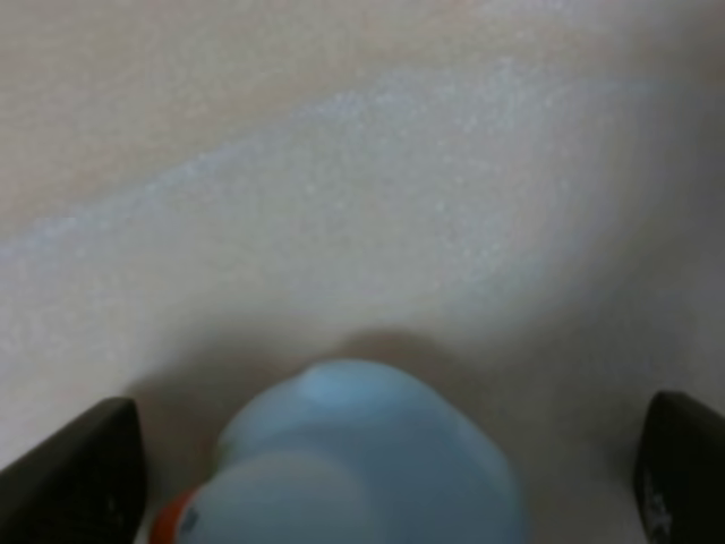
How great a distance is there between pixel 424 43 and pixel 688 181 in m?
0.06

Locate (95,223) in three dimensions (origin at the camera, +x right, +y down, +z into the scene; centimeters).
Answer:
(-5.1, -0.9, 13.4)

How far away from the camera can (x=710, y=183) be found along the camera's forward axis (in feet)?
0.43

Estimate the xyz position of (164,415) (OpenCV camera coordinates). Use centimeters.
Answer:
(-3.8, 2.9, 13.5)

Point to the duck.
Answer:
(363,455)

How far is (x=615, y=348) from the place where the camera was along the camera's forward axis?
0.13m

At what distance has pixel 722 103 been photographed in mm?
130

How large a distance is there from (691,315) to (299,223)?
77mm

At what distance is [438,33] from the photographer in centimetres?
13.1

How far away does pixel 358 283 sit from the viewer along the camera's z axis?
13.4 centimetres

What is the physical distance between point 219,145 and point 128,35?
0.03 m

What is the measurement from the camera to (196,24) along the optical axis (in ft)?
0.43

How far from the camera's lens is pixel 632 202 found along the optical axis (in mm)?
132

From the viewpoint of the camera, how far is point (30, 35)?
0.13 m

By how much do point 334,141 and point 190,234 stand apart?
0.109 ft
